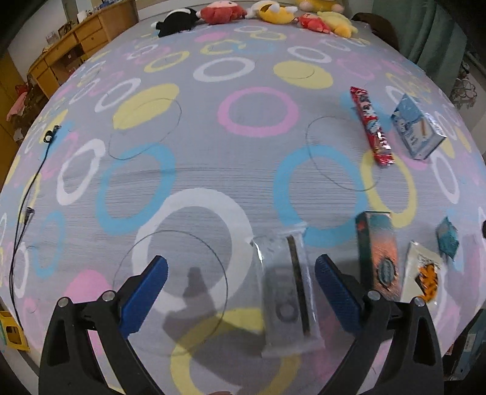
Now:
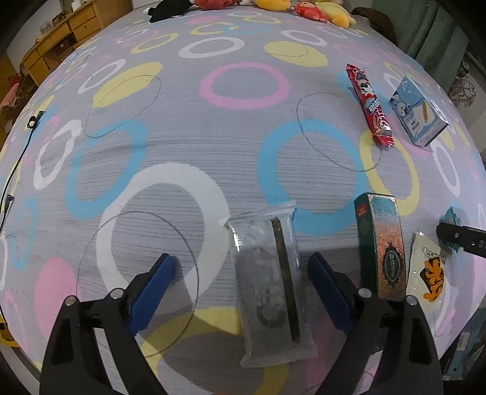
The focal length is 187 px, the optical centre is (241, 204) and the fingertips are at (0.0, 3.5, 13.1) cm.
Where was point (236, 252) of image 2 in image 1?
[259, 264]
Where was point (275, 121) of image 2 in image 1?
[287, 148]
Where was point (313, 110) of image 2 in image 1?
[320, 135]
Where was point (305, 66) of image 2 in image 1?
[312, 89]
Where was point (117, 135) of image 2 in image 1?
[144, 159]
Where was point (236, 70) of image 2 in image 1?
[249, 96]
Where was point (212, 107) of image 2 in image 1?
[231, 135]
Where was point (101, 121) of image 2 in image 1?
[125, 144]
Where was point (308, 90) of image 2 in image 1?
[314, 114]
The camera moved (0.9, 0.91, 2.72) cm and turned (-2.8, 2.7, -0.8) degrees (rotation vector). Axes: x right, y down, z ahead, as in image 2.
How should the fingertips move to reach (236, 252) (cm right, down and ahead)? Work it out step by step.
In image 1: (259, 264)
Lens distortion: too large to triangulate
Depth by eye ~ 10.5 cm
Right of the camera = (x - centre x) * depth / focal length = (236 - 241) * 10.5 / 187 = -0.3 cm
Down from the camera = (y - centre y) * depth / focal length = (252 - 204) * 10.5 / 187 = 2.7 cm
Offset = (right, down, depth) - fingertips = (-0.3, 2.7, 10.5) - (0.0, 3.5, 13.1) = (-0.3, -0.8, -2.6) cm
Would closing now pinch that exact spot? maybe
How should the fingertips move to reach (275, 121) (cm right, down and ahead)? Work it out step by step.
In image 1: (287, 148)
Lens distortion: too large to triangulate
Depth by eye ~ 15.3 cm
Right of the camera ~ 3.1 cm
Down from the camera ~ -7.4 cm
Offset = (right, down, depth) - fingertips = (3.1, -7.4, 15.3) - (0.0, 3.5, 13.1) = (3.1, -10.9, 2.2) cm
Would closing now pinch that exact spot? no
